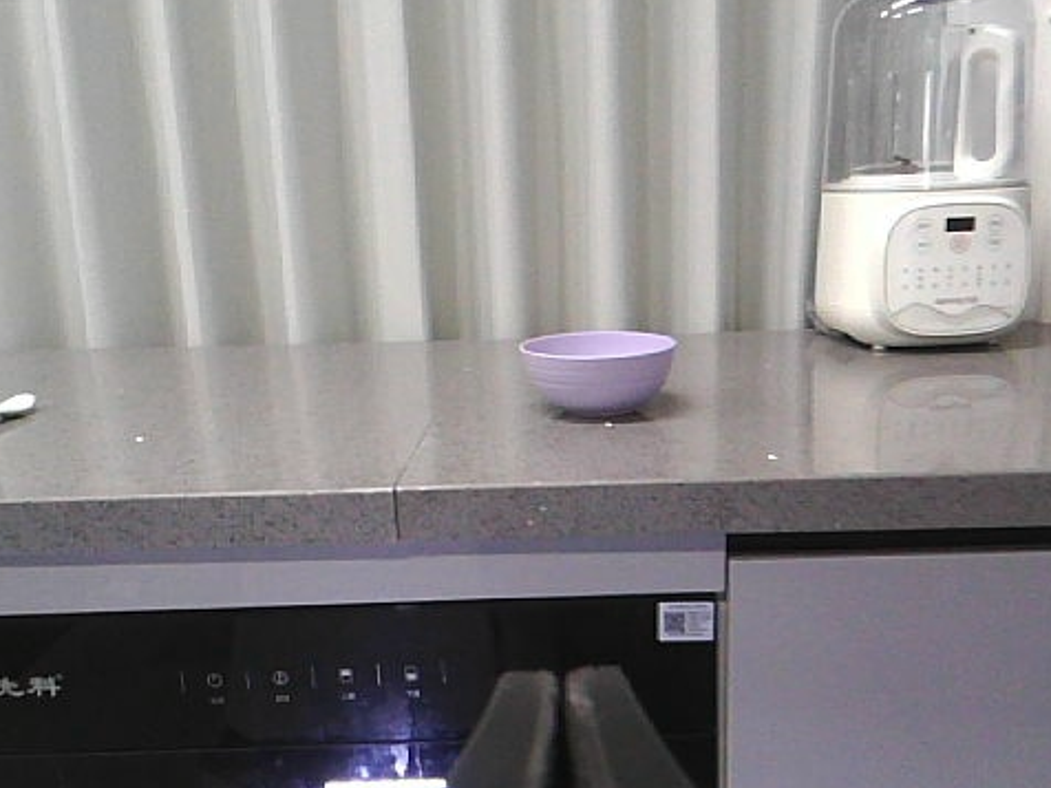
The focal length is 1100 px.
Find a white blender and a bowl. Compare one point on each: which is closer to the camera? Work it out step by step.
White blender: at (926, 197), depth ≈ 110.8 cm
Bowl: at (592, 374), depth ≈ 87.8 cm
Compare the depths: 87.8 < 110.8
Answer: bowl
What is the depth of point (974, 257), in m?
1.118
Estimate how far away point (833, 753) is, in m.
0.813
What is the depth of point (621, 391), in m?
0.891
